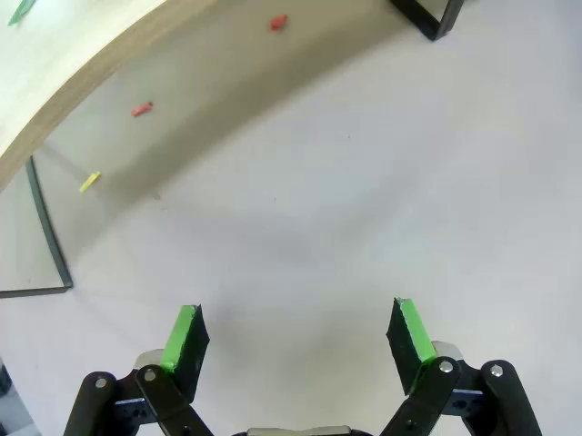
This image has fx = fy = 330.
(1) I want to know how far pixel 472,199 is from the camera.
Solution: 22.3 centimetres
(2) I want to know how far pixel 239,104 is from the camera.
Solution: 25.1 centimetres
(3) Please identify which of pixel 64,57 and pixel 324,24 is nearest the camera.
Solution: Pixel 64,57
